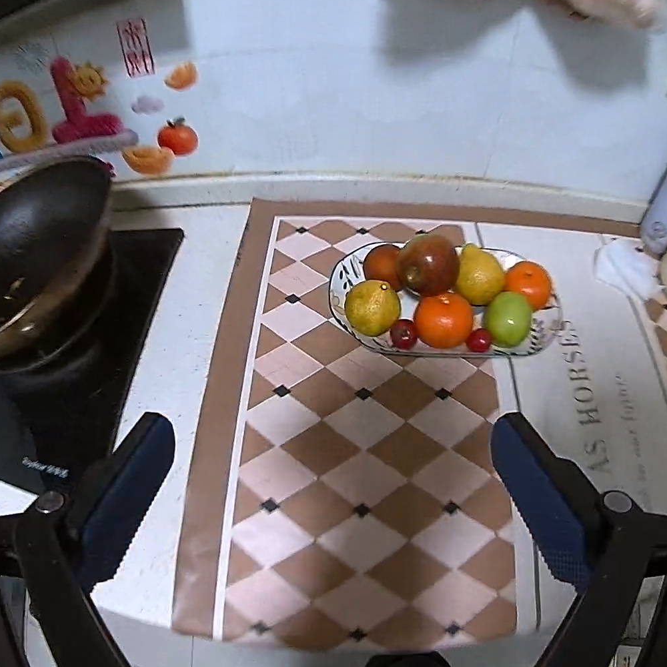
<question>the lemon at (x=373, y=307), width
(a) 2.2 inches
(b) 3.5 inches</question>
<answer>a</answer>
